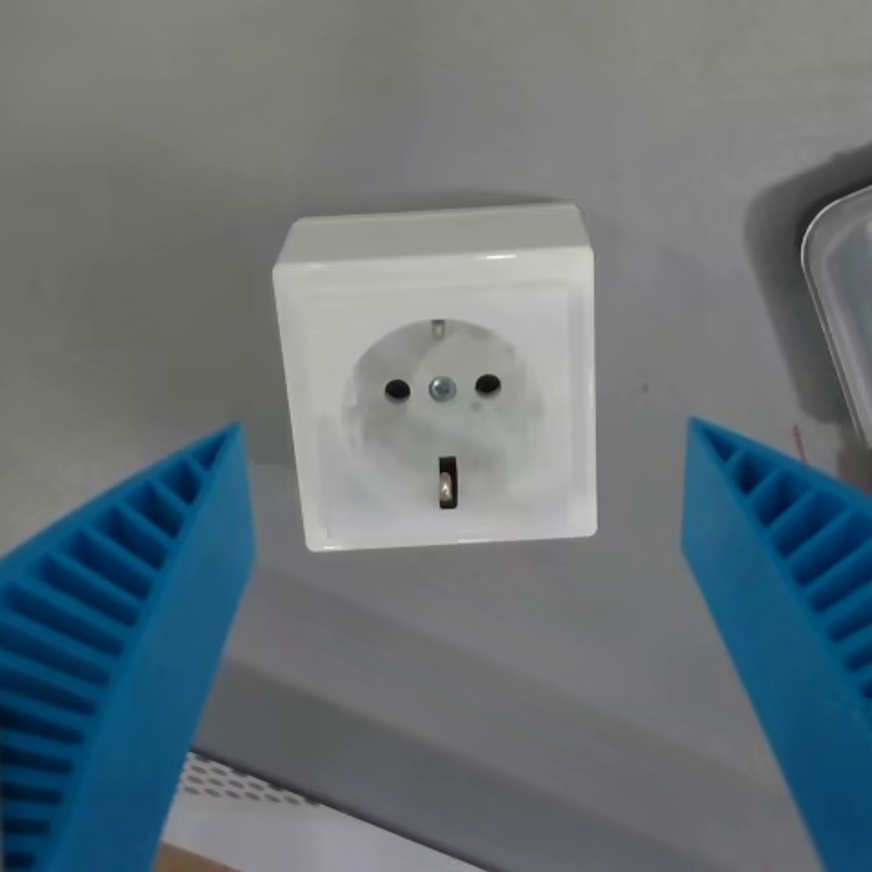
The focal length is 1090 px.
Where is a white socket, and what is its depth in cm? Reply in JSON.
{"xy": [440, 327], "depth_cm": 21.8}
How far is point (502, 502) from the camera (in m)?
0.22
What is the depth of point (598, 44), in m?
0.23
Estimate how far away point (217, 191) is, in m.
0.24
